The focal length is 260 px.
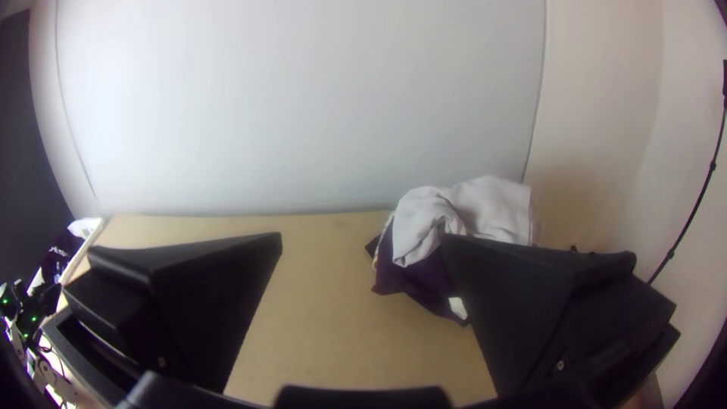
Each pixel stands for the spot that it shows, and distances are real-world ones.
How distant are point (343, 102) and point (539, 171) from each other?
0.70m

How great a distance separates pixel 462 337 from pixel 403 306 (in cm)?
12.2

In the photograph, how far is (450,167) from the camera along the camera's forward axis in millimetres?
733

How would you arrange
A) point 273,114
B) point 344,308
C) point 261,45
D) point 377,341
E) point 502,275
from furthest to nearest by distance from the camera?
point 273,114 → point 261,45 → point 344,308 → point 377,341 → point 502,275

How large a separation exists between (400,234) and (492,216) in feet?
0.48

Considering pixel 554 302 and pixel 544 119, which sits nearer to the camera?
pixel 554 302

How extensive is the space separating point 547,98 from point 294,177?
0.80 meters

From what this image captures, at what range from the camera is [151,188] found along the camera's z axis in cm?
69.2

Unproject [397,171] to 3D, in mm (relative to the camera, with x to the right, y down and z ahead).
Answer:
(95, -5, 727)

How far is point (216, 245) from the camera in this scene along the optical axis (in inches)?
2.73

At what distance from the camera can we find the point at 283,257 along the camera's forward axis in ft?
1.73

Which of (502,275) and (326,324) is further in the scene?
(326,324)

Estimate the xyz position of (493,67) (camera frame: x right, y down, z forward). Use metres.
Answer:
(0.345, -0.285, 0.593)

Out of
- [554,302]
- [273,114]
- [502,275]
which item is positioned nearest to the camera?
[554,302]

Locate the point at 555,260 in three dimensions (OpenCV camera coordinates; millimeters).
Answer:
(48, 22, 50)

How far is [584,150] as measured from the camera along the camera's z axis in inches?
28.97

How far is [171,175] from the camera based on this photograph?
0.67 meters

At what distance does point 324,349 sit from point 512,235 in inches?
13.38

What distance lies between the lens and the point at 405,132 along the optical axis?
0.67 m

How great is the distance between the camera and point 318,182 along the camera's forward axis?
723 millimetres

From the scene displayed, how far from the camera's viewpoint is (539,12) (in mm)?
508

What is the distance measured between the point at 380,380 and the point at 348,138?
0.55m

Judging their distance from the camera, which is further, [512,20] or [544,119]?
[544,119]
